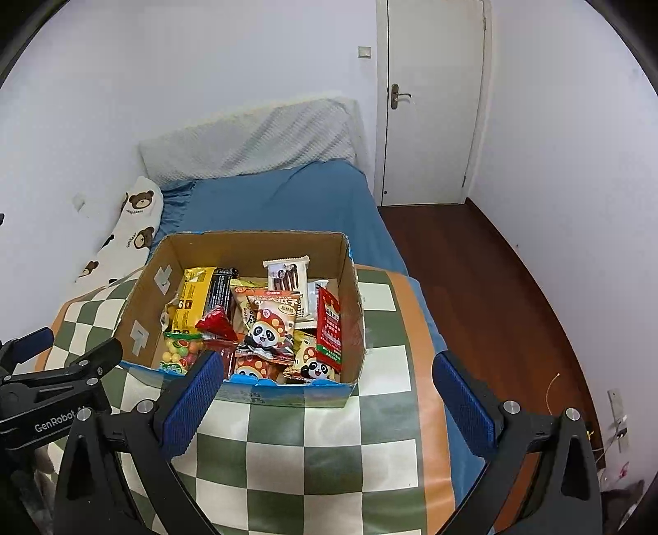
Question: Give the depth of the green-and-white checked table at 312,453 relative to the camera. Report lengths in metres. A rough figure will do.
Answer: Around 0.28 m

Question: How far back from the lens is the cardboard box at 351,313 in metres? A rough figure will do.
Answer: Around 0.35 m

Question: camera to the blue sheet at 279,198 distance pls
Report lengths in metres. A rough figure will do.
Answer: Around 1.31 m

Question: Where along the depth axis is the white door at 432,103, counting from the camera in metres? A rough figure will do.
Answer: Around 1.39 m

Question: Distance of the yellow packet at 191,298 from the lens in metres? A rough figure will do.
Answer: Around 0.38 m

